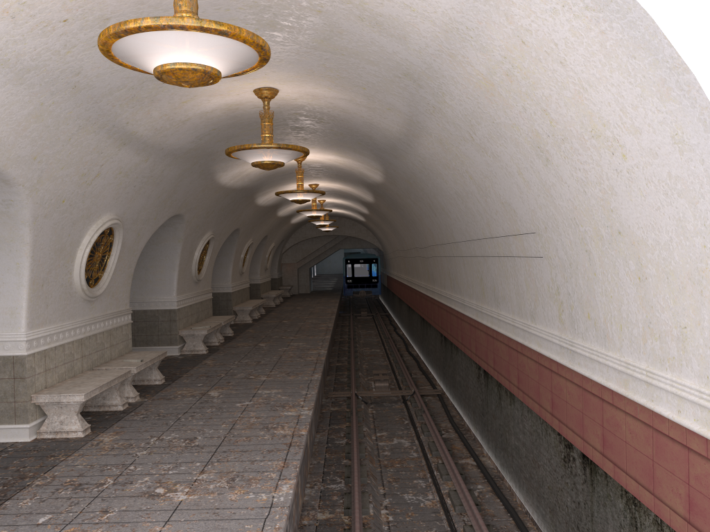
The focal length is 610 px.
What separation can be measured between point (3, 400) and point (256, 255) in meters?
17.9

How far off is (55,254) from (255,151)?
2.74 meters

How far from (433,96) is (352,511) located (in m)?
4.63

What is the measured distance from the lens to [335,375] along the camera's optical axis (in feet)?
51.3

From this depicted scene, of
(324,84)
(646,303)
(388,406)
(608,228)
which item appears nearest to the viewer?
(646,303)

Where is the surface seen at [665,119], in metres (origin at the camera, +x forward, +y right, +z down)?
(2.94, 1.49, -0.70)

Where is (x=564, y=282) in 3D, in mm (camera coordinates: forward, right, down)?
(5311, 1812, 141)

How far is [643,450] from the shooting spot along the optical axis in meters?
4.08

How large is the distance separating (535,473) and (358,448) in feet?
10.4

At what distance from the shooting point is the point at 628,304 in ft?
13.6

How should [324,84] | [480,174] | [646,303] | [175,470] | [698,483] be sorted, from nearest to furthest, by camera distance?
[698,483] → [646,303] → [175,470] → [480,174] → [324,84]

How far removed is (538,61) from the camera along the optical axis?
3.66m

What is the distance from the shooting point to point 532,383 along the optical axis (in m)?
6.58

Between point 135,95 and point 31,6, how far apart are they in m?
2.17

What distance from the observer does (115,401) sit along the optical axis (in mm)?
8265

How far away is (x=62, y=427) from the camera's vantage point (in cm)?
705

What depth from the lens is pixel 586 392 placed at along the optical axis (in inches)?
199

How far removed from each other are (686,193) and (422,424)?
26.7ft

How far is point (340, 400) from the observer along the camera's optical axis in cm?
1284

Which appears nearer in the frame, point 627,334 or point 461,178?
point 627,334

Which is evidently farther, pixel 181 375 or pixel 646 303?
pixel 181 375

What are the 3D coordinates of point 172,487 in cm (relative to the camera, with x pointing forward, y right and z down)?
(541, -161, 195)

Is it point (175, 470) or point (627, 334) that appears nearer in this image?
point (627, 334)
